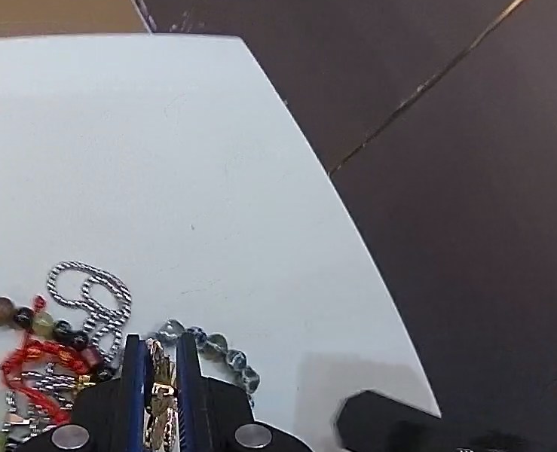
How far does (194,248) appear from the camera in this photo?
20.6 cm

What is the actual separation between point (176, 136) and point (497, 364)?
0.548 metres

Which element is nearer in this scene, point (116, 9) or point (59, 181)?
point (59, 181)

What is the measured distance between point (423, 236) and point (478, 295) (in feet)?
0.371

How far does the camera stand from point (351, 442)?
0.415 ft

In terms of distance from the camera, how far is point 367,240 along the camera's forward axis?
0.700m

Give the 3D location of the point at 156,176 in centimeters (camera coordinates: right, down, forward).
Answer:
(-5.7, -2.4, 21.3)

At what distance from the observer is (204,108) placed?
0.832 feet

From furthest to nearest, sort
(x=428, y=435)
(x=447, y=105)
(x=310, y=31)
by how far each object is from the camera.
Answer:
(x=310, y=31)
(x=447, y=105)
(x=428, y=435)

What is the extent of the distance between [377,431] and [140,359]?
0.072m

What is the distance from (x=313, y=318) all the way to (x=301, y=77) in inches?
22.80

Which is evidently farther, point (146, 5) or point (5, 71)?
point (146, 5)

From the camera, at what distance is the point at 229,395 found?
0.317 ft

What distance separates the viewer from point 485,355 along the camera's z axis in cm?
58.3

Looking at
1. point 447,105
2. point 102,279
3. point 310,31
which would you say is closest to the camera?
point 102,279

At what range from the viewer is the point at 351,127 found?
27.06 inches

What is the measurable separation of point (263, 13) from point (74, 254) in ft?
2.301

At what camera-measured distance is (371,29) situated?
62.8 centimetres

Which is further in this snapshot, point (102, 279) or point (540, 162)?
point (540, 162)

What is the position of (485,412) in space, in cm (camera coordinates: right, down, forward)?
(31.5, 25.7, 58.6)

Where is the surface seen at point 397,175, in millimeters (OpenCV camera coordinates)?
(173, -71, 649)

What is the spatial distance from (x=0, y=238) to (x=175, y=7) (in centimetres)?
90.2

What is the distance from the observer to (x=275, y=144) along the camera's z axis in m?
0.273
